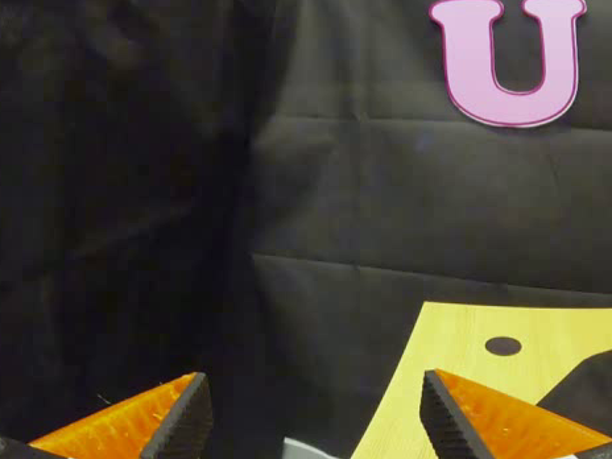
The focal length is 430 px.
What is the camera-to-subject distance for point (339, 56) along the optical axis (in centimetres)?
85.1

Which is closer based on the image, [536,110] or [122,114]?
[122,114]

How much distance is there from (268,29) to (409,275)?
0.672 metres

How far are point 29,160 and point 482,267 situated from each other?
0.789m

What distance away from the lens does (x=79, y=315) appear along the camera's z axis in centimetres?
42.4

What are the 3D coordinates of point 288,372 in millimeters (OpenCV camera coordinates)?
(-50, 445, 1079)

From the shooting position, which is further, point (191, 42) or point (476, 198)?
point (476, 198)

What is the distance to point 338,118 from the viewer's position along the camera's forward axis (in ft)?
2.861

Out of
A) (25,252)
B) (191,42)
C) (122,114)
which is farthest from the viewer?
(191,42)

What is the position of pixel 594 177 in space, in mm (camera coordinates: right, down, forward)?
(531, -92, 633)

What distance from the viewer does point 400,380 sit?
0.453 meters

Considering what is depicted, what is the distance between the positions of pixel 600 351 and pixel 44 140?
2.310 feet

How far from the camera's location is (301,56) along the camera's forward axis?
2.851 ft

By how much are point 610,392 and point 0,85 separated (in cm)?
69.0

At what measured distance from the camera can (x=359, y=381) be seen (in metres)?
0.997

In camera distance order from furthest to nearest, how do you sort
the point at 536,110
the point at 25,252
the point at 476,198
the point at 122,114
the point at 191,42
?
the point at 476,198 > the point at 536,110 > the point at 191,42 > the point at 122,114 > the point at 25,252

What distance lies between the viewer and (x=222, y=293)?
86.6 centimetres

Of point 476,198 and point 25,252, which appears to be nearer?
point 25,252

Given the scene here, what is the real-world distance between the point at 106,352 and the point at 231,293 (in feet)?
1.536

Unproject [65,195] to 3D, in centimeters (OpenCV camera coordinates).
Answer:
(-24.8, -3.2, 37.9)

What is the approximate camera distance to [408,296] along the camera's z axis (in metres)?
0.884

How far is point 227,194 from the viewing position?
0.782 meters

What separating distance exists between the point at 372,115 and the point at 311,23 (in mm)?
294
